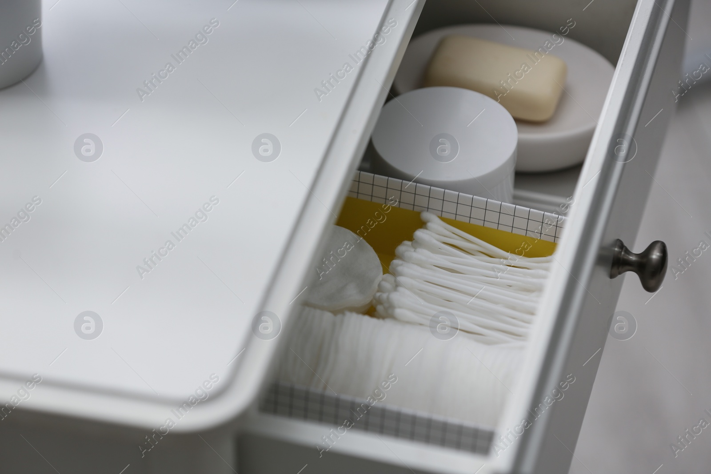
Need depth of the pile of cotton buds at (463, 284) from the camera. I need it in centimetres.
48.1
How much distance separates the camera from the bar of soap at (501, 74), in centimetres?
60.7
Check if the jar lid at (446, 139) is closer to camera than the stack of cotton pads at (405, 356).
No
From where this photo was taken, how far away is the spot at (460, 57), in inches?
24.3
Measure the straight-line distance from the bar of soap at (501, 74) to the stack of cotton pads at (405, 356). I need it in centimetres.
23.9
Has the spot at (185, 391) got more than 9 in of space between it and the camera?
Yes
